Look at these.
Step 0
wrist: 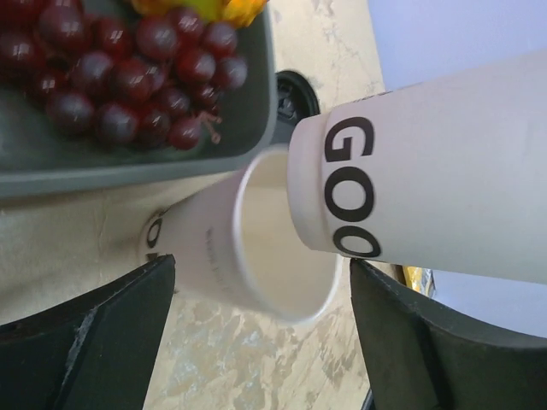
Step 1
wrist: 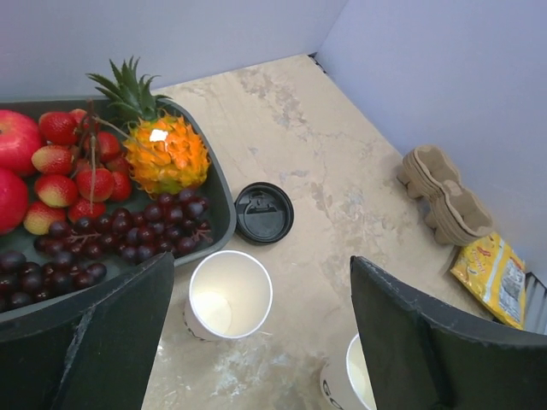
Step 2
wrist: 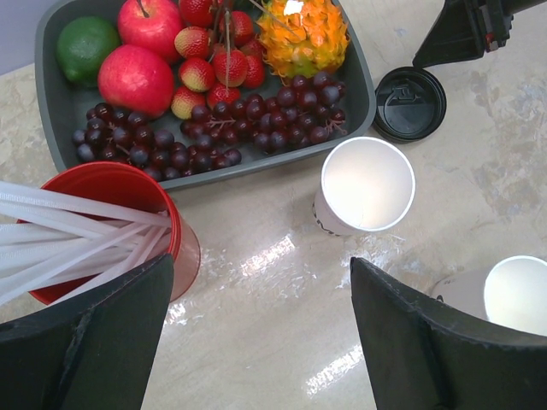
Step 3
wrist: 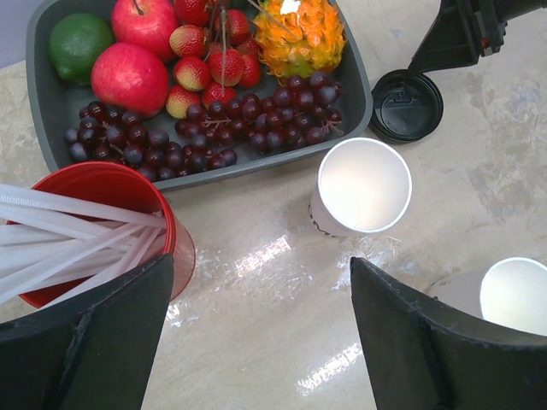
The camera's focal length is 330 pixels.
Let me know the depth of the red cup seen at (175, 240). 24.4 centimeters
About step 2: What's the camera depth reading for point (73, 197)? 24.2 centimeters
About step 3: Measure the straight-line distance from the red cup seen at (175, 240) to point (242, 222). 14.7 centimeters
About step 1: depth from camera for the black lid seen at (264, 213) 51.0 centimeters
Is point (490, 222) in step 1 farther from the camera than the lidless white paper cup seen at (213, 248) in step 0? yes
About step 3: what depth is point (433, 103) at 42.4 centimeters
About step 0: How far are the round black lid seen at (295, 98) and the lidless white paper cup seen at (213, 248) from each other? 22.6 centimeters
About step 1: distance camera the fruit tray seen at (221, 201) 45.3 centimeters
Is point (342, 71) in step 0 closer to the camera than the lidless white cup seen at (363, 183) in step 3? no
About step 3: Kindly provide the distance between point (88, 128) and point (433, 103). 40.8 centimeters
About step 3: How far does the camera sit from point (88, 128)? 34.4 centimeters
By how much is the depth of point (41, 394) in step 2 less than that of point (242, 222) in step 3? 32.4 centimeters
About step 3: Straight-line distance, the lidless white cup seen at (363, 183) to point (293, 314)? 16.5 centimeters
